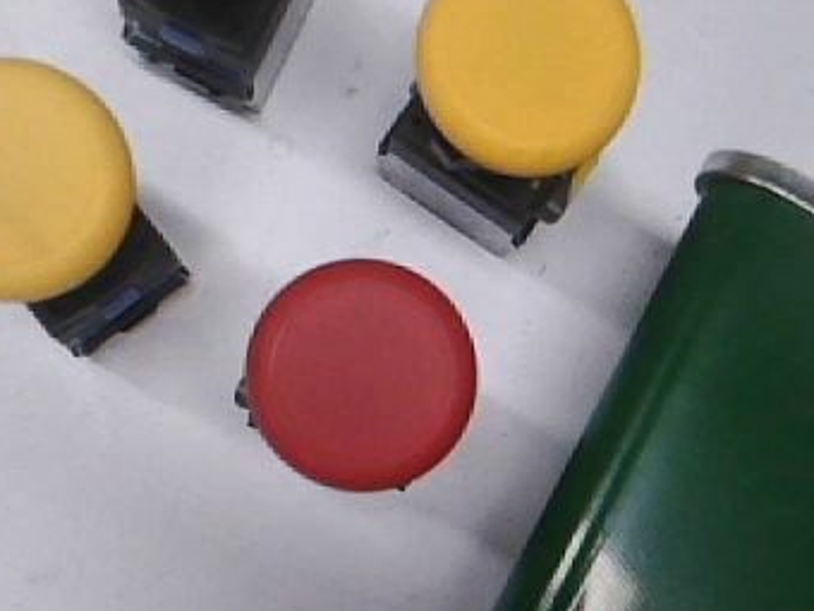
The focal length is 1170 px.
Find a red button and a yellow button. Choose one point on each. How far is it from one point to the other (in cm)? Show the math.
Red button: at (360, 360), depth ≈ 19.3 cm
Yellow button: at (8, 168), depth ≈ 18.7 cm
Difference in the image plane ≈ 6.2 cm
Depth difference = 19.3 - 18.7 = 0.6 cm
Distance = sqrt(difference in the image plane^2 + depth difference^2) = sqrt(6.2^2 + 0.6^2) = 6.2 cm
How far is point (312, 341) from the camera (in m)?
0.19
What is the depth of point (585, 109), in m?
0.20
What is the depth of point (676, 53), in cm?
27.8
